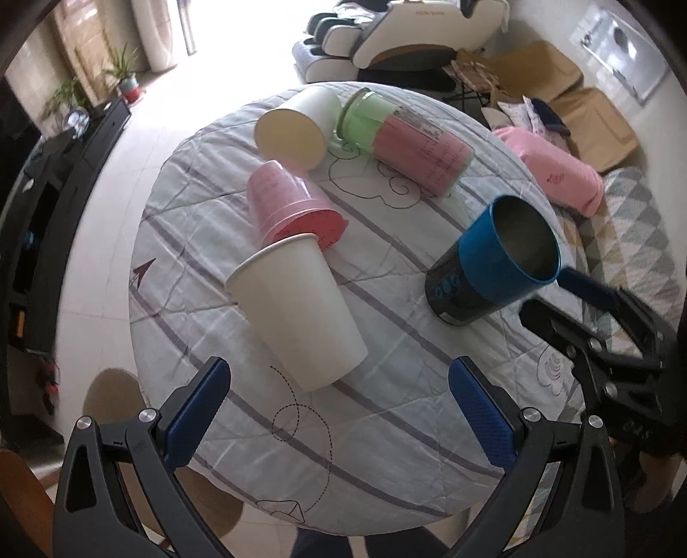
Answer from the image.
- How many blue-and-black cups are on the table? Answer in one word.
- One
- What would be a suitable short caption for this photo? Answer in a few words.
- Robot grippers over a cup-strewn table
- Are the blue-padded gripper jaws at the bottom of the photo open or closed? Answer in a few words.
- Open, holding nothing
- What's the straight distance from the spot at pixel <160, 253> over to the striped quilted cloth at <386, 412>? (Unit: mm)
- 240 mm.
